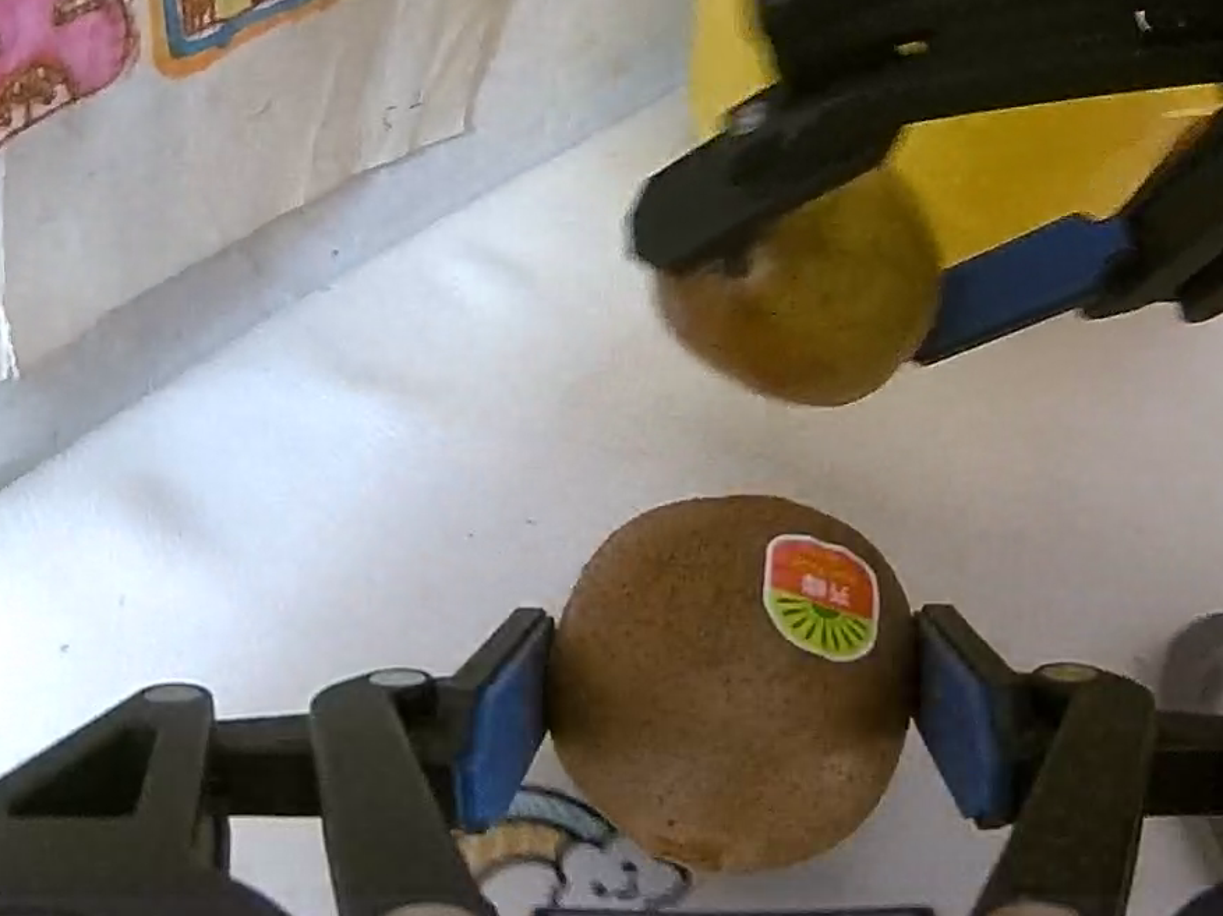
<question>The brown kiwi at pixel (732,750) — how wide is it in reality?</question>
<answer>4.8cm</answer>
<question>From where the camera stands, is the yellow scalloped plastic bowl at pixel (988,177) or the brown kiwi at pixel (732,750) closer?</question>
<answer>the brown kiwi</answer>
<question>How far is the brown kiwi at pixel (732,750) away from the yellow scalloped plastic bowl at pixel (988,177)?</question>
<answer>22.4cm</answer>
